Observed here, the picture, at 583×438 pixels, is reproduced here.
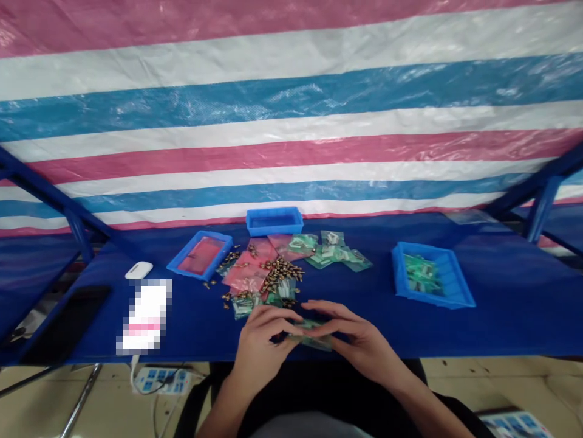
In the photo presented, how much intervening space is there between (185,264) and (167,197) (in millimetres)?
245

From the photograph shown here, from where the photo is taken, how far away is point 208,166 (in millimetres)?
432

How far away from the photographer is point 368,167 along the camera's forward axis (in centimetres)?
50.9

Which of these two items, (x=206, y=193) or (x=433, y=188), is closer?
(x=206, y=193)

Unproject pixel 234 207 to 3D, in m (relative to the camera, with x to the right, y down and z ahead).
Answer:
(-0.165, -0.045, 0.530)

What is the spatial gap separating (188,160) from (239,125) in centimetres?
15.4

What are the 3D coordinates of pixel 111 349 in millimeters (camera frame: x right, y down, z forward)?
(-311, 300, 273)

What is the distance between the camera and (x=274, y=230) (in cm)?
50.4

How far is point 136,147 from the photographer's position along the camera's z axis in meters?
0.35

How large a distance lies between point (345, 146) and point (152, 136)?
40.9 centimetres

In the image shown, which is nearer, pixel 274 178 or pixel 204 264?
pixel 204 264

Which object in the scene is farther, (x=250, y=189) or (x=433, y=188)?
(x=433, y=188)

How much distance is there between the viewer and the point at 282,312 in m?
0.30

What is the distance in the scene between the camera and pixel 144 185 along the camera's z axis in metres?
0.42

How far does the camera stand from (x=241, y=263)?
423 mm

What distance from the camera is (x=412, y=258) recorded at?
0.48 m

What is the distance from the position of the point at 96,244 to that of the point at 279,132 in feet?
2.42

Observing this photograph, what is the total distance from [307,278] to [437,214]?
20.34 inches

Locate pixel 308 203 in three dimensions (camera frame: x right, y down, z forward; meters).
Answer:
(0.045, -0.062, 0.600)

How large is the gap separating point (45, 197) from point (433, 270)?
2.972ft

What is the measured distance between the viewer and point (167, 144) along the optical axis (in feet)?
1.19
